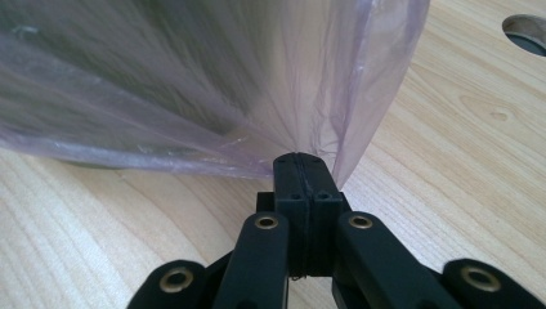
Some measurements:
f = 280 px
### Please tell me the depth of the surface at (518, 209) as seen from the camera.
From where the picture was taken, the surface at (518, 209) is about 13.6 centimeters away.

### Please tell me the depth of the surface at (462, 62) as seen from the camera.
From where the picture was taken, the surface at (462, 62) is about 18.8 centimeters away.

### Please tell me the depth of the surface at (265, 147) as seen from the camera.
From where the picture was taken, the surface at (265, 147) is about 14.1 centimeters away.

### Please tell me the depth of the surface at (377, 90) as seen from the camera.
From where the picture was taken, the surface at (377, 90) is about 17.0 centimeters away.

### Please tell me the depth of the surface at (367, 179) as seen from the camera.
From where the picture was taken, the surface at (367, 179) is about 14.2 centimeters away.

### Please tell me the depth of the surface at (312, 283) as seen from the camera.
From where the picture was taken, the surface at (312, 283) is about 11.3 centimeters away.

